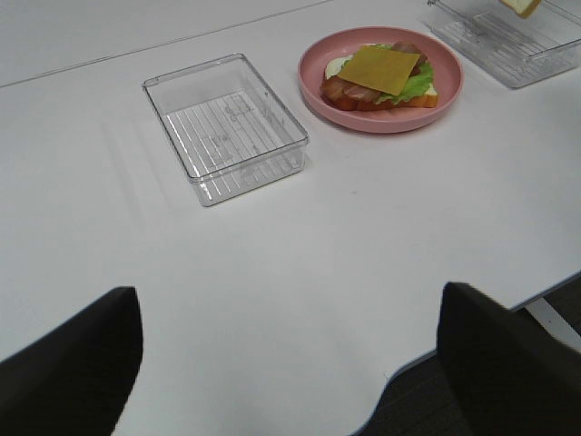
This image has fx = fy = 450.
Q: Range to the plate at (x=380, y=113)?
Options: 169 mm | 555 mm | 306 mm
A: 555 mm
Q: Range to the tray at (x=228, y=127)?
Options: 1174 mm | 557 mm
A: 557 mm
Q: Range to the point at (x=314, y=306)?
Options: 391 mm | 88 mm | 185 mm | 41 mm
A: 391 mm
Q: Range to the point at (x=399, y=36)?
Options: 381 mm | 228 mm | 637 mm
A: 637 mm
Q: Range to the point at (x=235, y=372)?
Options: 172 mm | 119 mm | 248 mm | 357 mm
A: 357 mm
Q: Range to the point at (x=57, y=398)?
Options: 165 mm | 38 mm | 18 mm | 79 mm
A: 79 mm
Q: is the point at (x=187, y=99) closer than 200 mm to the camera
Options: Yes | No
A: No
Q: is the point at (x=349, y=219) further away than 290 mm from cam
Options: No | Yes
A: Yes
